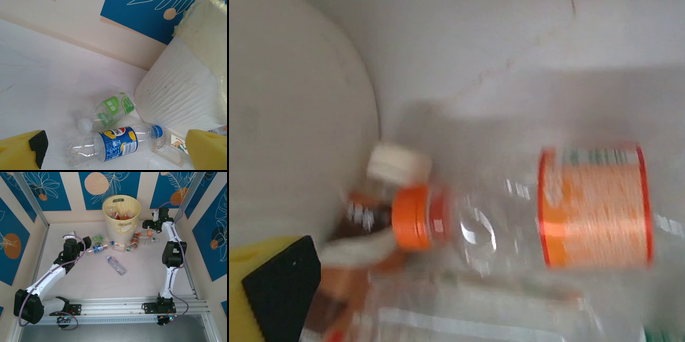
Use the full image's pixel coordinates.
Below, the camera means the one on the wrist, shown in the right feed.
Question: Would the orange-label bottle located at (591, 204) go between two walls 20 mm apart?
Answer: No

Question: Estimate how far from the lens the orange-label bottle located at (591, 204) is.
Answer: Around 15.2 cm

